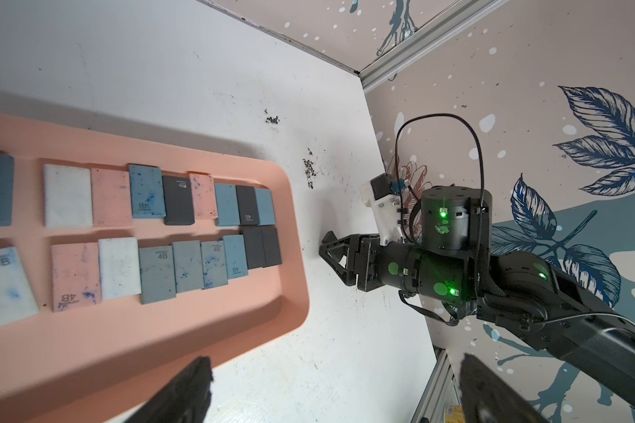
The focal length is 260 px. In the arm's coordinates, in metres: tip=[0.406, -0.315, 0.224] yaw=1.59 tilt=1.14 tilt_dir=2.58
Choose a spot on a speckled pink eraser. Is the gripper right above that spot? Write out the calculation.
Speckled pink eraser: pixel (76, 269)
Spot straight below the gripper: (149, 351)
Offset right in the image ≈ -0.063 m
Offset up in the image ≈ 0.054 m
Image right, in the arm's axes = (cos(yaw), sin(yaw)) = (cos(1.59), sin(1.59)) = (-0.019, 1.000)
Image up, in the arm's axes = (-sin(yaw), cos(yaw)) = (-1.000, -0.019)
Move = offset right × image right + offset up × image up = -0.063 × (-0.019, 1.000) + 0.054 × (-1.000, -0.019) = (-0.053, -0.064) m
New position = tip + move = (0.406, -0.315) + (-0.053, -0.064) = (0.353, -0.379) m
Length of the move = √((-0.053)² + (-0.064)²) = 0.083 m
Lined up (within 0.02 m)? 0.083 ≥ 0.02, so no
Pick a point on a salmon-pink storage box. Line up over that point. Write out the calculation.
Salmon-pink storage box: pixel (66, 368)
Spot straight below the gripper: (149, 351)
Offset right in the image ≈ -0.049 m
Offset up in the image ≈ -0.008 m
Image right, in the arm's axes = (cos(yaw), sin(yaw)) = (cos(1.59), sin(1.59)) = (-0.019, 1.000)
Image up, in the arm's axes = (-sin(yaw), cos(yaw)) = (-1.000, -0.019)
Move = offset right × image right + offset up × image up = -0.049 × (-0.019, 1.000) + (-0.008) × (-1.000, -0.019) = (0.009, -0.049) m
New position = tip + move = (0.406, -0.315) + (0.009, -0.049) = (0.415, -0.364) m
Length of the move = √(0.009² + (-0.049)²) = 0.050 m
Already lined up (within 0.02 m)? 0.050 ≥ 0.02, so no
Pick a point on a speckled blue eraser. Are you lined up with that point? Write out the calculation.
Speckled blue eraser: pixel (146, 182)
Spot straight below the gripper: (149, 351)
Offset right in the image ≈ -0.038 m
Offset up in the image ≈ 0.132 m
Image right, in the arm's axes = (cos(yaw), sin(yaw)) = (cos(1.59), sin(1.59)) = (-0.019, 1.000)
Image up, in the arm's axes = (-sin(yaw), cos(yaw)) = (-1.000, -0.019)
Move = offset right × image right + offset up × image up = -0.038 × (-0.019, 1.000) + 0.132 × (-1.000, -0.019) = (-0.131, -0.041) m
New position = tip + move = (0.406, -0.315) + (-0.131, -0.041) = (0.275, -0.356) m
Length of the move = √((-0.131)² + (-0.041)²) = 0.137 m
Lined up (within 0.02 m)? 0.137 ≥ 0.02, so no
